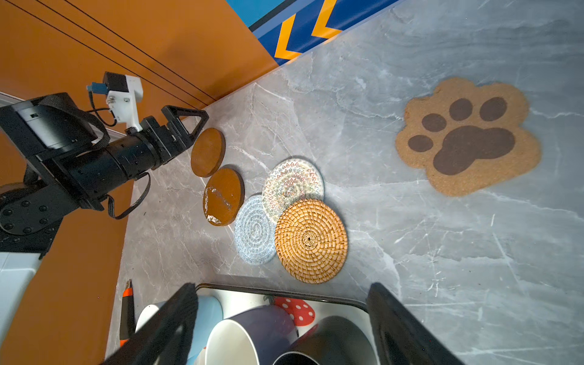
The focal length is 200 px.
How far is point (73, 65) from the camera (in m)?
0.424
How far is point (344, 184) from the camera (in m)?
0.288
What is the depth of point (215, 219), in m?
0.401
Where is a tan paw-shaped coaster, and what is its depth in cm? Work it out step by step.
Location: (463, 137)
Opposite edges: (446, 80), (484, 187)
Span in pixels = sqrt((484 - 446)**2 + (187 - 80)**2) = 114 px
True span ~ 12.1 cm
Distance from the camera = focal length * true span / span in pixels = 200 * 12.1 / 114 = 21.2 cm
